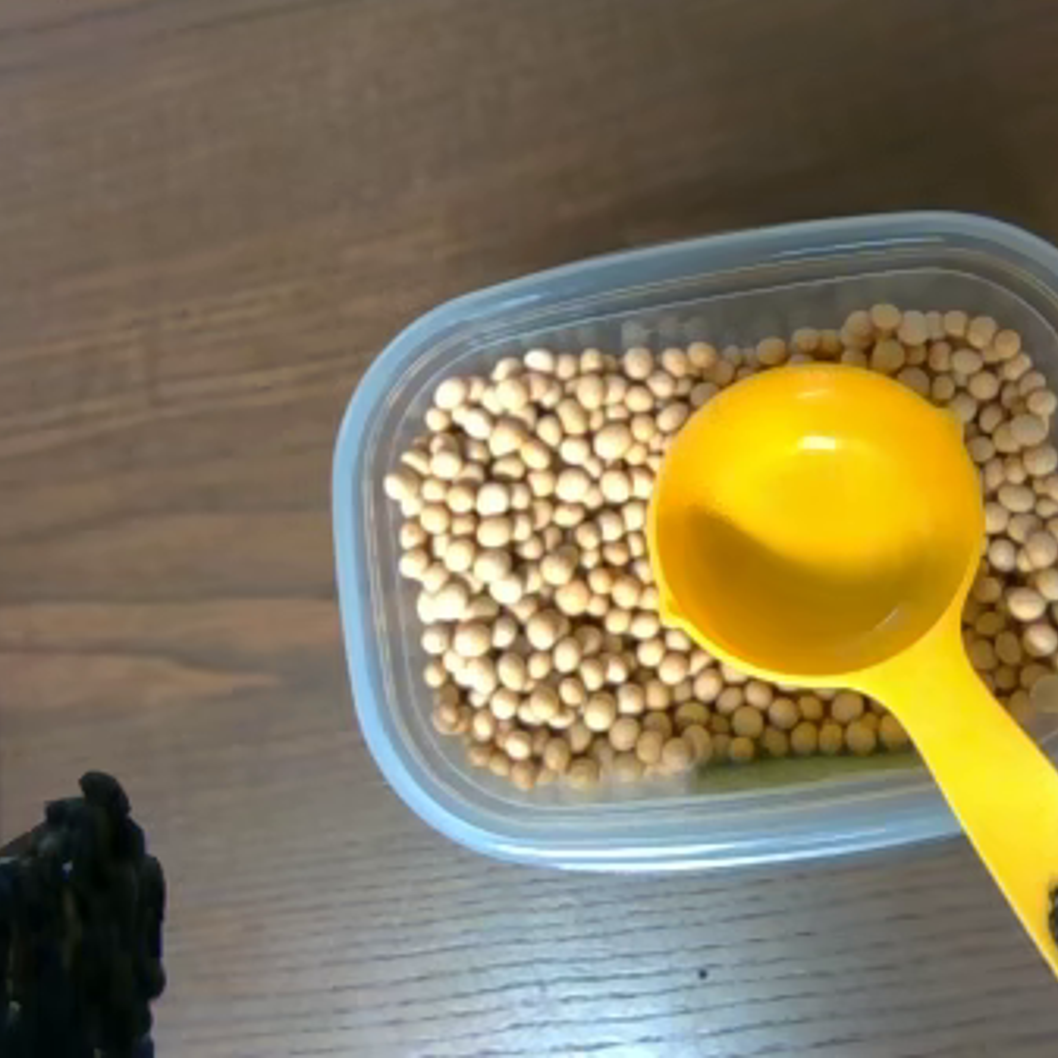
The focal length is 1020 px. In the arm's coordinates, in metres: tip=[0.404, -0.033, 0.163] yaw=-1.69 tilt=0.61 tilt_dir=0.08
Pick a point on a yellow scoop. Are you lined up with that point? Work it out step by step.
Yellow scoop: pixel (820, 519)
Going straight down, the gripper lands at: (705, 750)
Error right in the picture ≈ 0.025 m
Error up in the picture ≈ 0.047 m
Picture right, in the arm's axes = (cos(yaw), sin(yaw)) = (cos(-1.69), sin(-1.69)) = (-0.119, -0.993)
Picture up, in the arm's axes = (-sin(yaw), cos(yaw)) = (0.993, -0.119)
Move = error right × picture right + error up × picture up = 0.025 × (-0.119, -0.993) + 0.047 × (0.993, -0.119) = (0.044, -0.030) m
New position = tip + move = (0.404, -0.033) + (0.044, -0.030) = (0.448, -0.063) m
Distance to move = √(0.044² + (-0.030)²) = 0.053 m
Lined up (within 0.02 m)? 0.053 ≥ 0.02, so no
